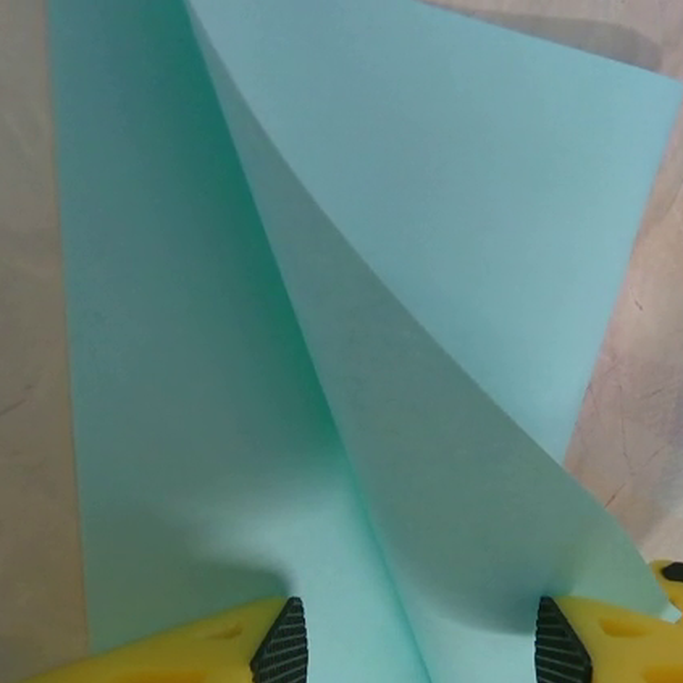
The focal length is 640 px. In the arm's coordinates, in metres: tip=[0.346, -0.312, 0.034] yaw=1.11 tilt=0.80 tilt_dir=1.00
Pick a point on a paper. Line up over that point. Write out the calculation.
Paper: pixel (449, 168)
Spot straight below the gripper: (354, 576)
Error right in the picture ≈ 0.018 m
Error up in the picture ≈ 0.060 m
Picture right, in the arm's axes = (cos(yaw), sin(yaw)) = (cos(1.11), sin(1.11)) = (0.445, 0.896)
Picture up, in the arm's axes = (-sin(yaw), cos(yaw)) = (-0.896, 0.445)
Move = error right · picture right + error up · picture up = 0.018 · (0.445, 0.896) + 0.060 · (-0.896, 0.445) = (-0.046, 0.043) m
New position = tip + move = (0.346, -0.312) + (-0.046, 0.043) = (0.300, -0.269) m
Distance to move = √((-0.046)² + 0.043²) = 0.063 m
Lined up already (within 0.02 m)? 0.063 ≥ 0.02, so no
